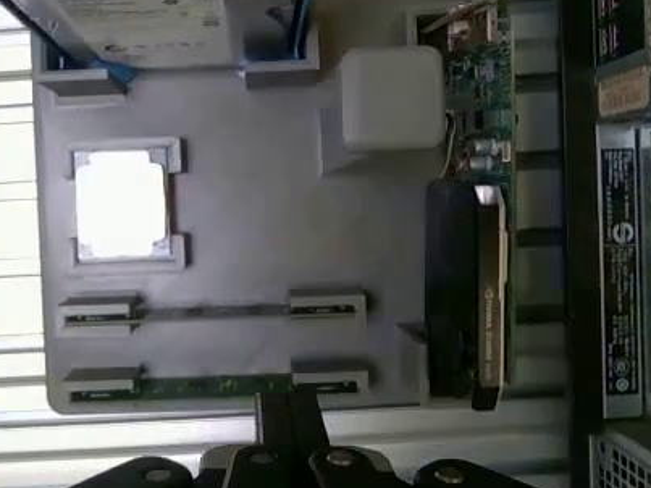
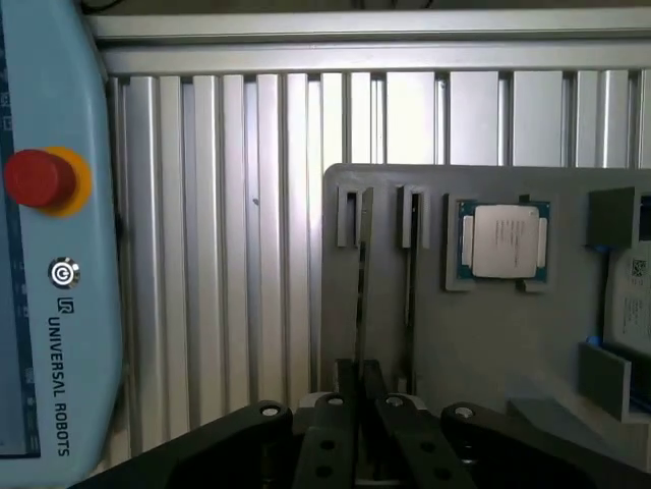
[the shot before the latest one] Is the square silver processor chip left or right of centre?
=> left
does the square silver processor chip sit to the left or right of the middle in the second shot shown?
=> right
